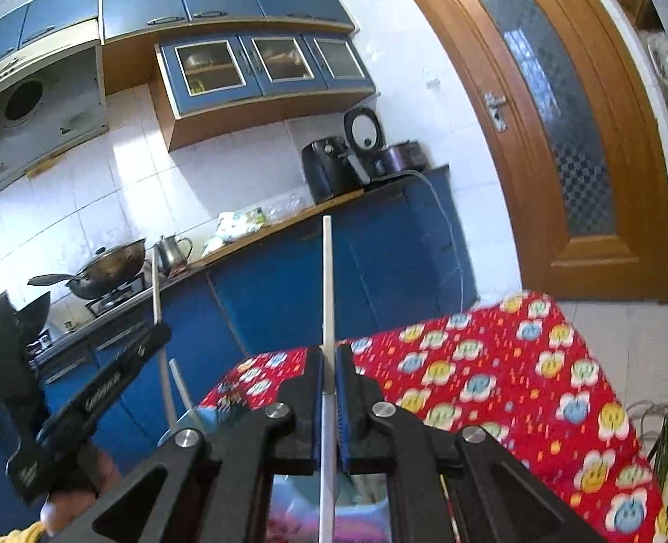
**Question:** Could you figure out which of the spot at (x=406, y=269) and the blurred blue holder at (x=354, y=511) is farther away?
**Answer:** The spot at (x=406, y=269).

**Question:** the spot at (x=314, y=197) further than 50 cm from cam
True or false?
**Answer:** True.

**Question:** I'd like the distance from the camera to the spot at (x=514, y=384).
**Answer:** 24 cm.

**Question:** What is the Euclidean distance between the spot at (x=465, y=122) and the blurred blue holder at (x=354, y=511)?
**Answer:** 149 cm.

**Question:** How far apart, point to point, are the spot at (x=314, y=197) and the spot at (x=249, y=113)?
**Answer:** 50 cm.

